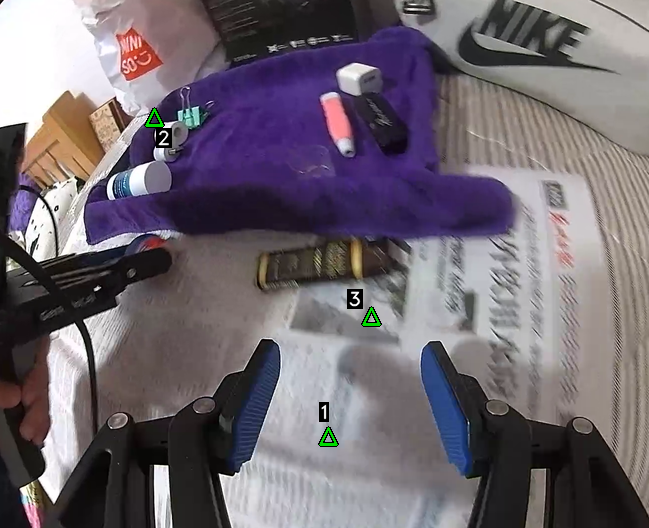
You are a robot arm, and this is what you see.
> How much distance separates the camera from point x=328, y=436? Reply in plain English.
Seen from the camera, point x=328, y=436 lies at a depth of 127 millimetres.
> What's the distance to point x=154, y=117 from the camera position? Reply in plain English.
Point x=154, y=117 lies at roughly 319 millimetres from the camera.
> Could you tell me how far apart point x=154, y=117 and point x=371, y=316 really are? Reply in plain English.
The direct distance between point x=154, y=117 and point x=371, y=316 works out to 367 millimetres.
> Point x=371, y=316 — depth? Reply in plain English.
From where the picture was taken, point x=371, y=316 is about 154 millimetres away.
